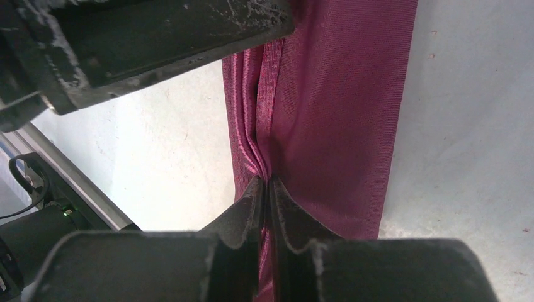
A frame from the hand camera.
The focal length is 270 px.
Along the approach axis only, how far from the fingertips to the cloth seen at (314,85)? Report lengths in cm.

It's 1.9 centimeters.

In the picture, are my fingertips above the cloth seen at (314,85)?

No.

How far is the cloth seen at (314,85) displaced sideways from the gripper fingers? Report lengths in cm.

It comes to 2.2 centimeters to the right.

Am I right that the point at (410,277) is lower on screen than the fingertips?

Yes.

